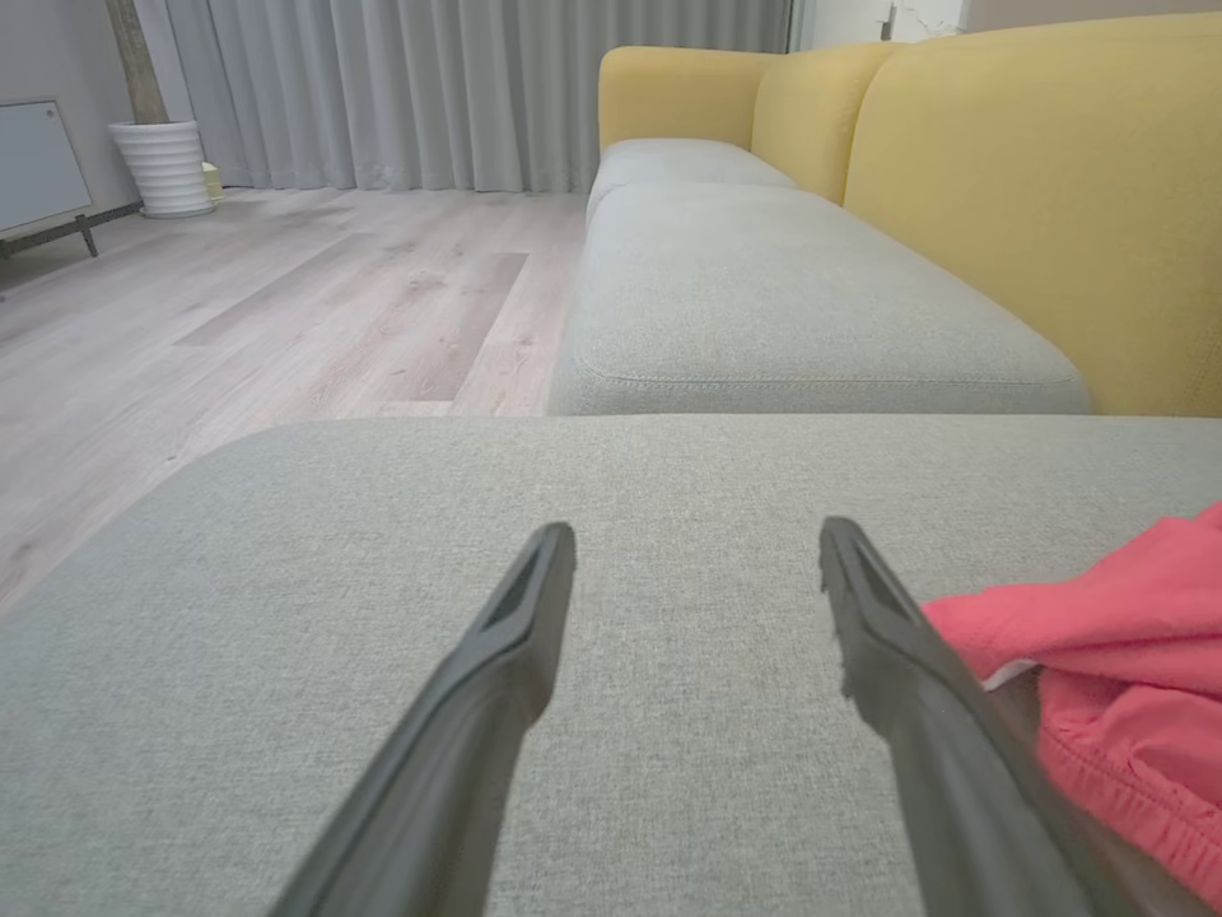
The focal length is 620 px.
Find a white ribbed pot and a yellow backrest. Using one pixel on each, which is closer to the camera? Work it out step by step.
White ribbed pot: at (158, 148), depth: about 246.8 cm
Yellow backrest: at (1204, 182), depth: about 55.9 cm
Compare the depths: 55.9 < 246.8
Closer: yellow backrest
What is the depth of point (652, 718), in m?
0.219
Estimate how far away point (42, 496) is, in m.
0.931
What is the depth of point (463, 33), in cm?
301.1
